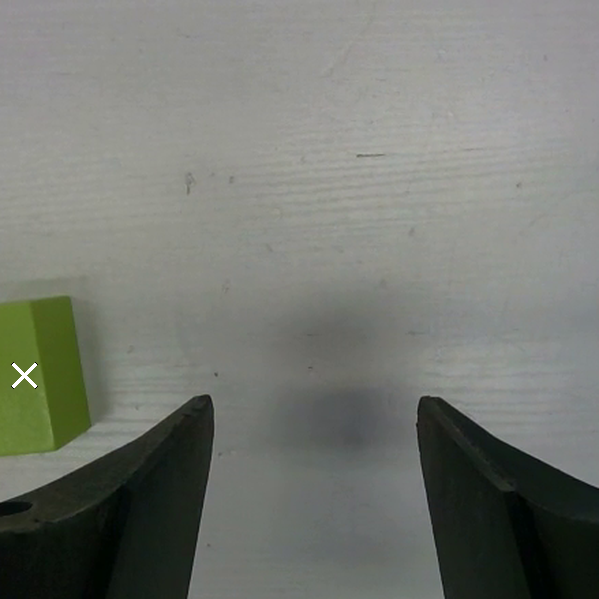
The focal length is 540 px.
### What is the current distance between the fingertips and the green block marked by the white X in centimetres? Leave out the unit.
9.4

